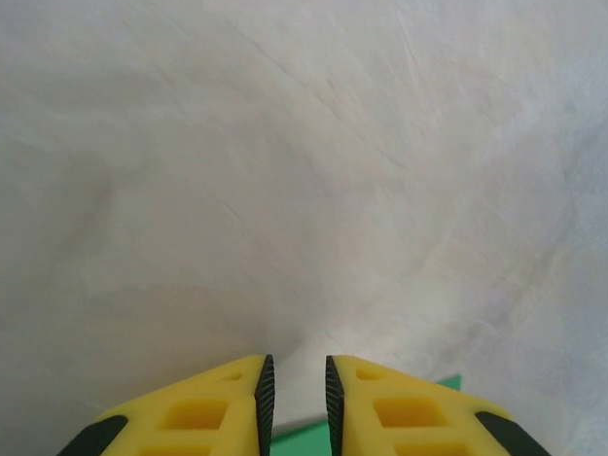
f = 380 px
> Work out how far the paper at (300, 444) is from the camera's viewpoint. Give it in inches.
4 inches
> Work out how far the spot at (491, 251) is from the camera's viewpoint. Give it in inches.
6 inches
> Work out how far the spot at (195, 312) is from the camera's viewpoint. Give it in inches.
3 inches
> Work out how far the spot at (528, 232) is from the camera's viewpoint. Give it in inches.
7 inches
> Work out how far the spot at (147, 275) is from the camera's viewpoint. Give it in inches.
3 inches
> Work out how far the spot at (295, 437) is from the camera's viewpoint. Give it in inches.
4 inches
